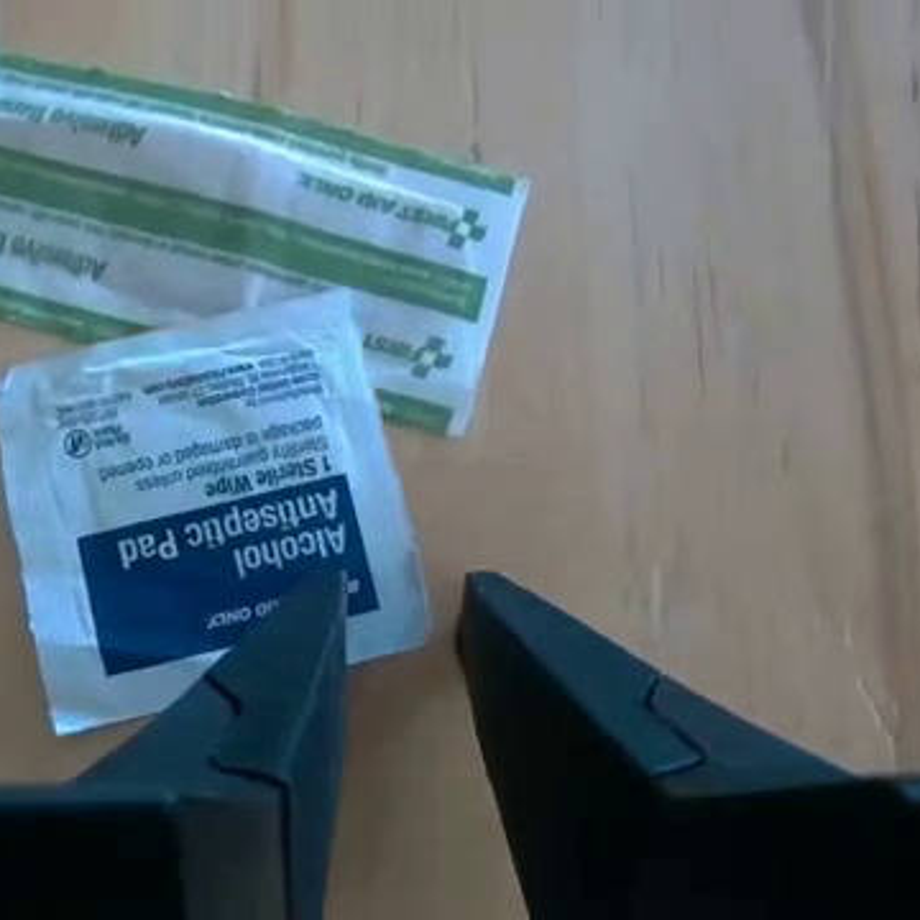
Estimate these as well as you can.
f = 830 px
If a banner gradually covered the image from the top down, which of the square packet near <205, 486> or the green-striped strip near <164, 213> would be hidden first?
=> the green-striped strip
If this photo were rotated 180 degrees, which would then sit nearer the top edge, the square packet near <205, 486> or the green-striped strip?
=> the square packet
